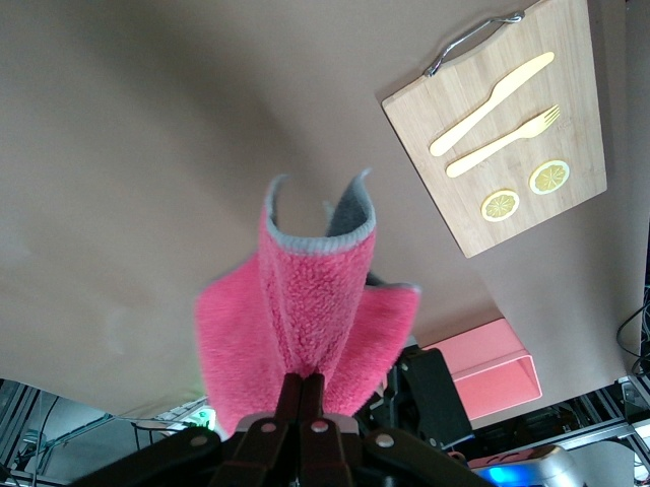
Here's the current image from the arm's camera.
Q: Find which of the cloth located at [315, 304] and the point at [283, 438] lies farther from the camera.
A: the cloth located at [315, 304]
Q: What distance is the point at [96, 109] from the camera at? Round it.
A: 45 centimetres
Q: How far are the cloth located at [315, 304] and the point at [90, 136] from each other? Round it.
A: 45 centimetres
